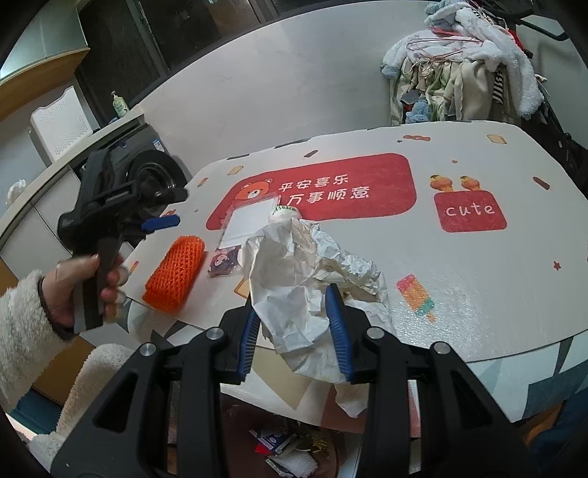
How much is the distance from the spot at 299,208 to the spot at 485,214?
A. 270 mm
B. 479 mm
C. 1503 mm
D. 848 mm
A.
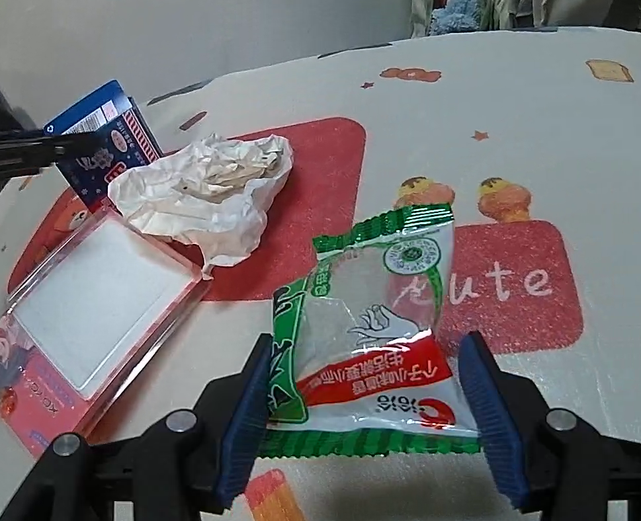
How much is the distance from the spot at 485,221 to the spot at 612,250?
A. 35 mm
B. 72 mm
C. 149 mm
B.
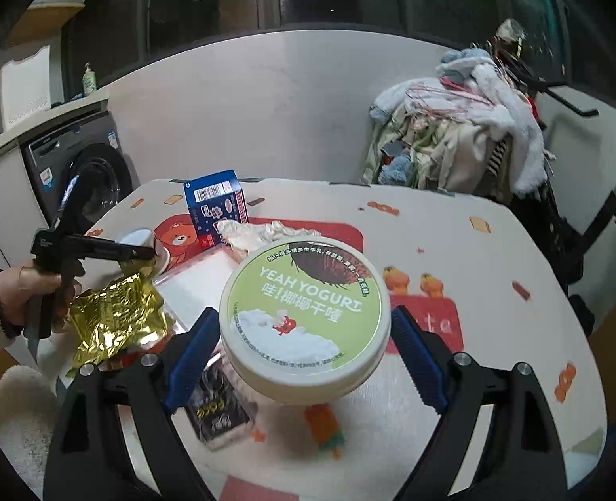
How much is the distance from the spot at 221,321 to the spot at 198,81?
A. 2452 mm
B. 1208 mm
B.
